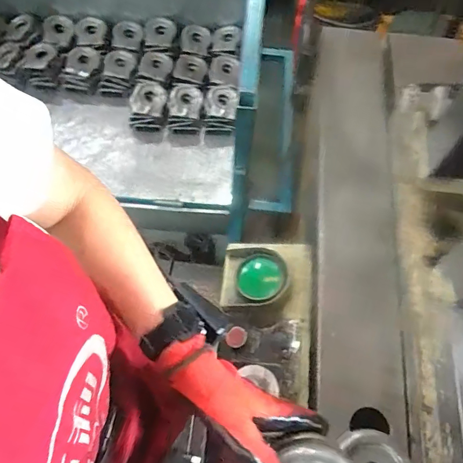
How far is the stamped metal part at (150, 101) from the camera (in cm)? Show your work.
Opposite edges: (129, 99), (167, 99)
True size ≈ 11.3 cm
Size in the image = 167 - 129 = 38 px
Focal length ≈ 410 px
Depth = focal length × true size / size in the image = 410 × 11.3 / 38 = 121.9 cm
